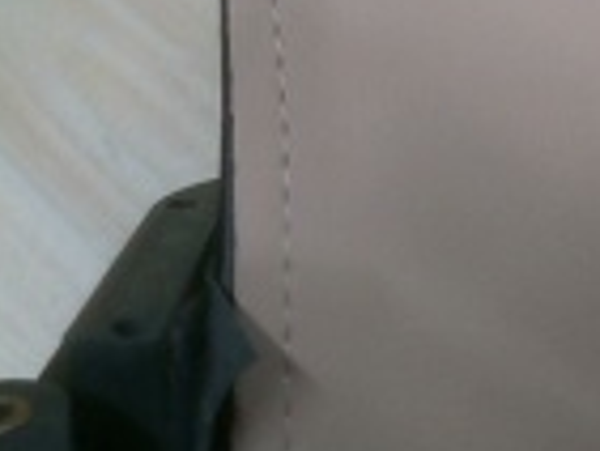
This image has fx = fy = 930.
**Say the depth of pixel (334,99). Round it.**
3 in

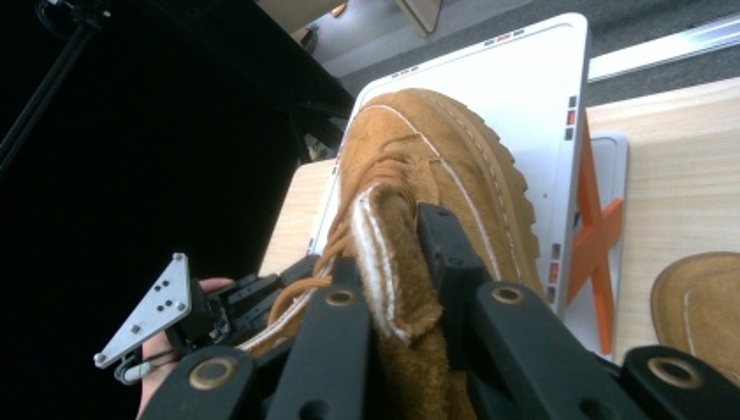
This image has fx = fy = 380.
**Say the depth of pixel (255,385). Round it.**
2 in

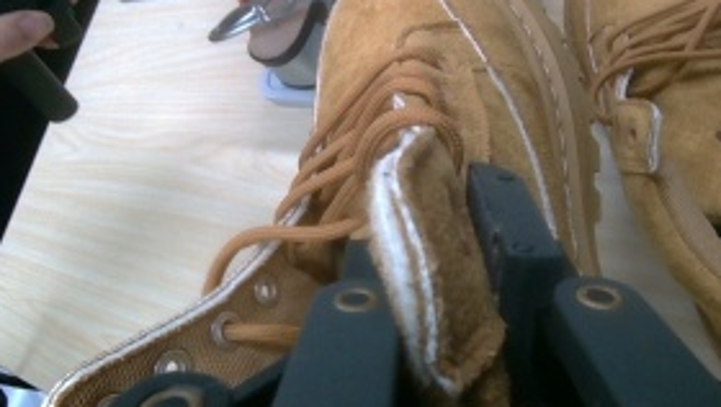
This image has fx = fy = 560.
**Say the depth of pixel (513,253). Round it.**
3 in

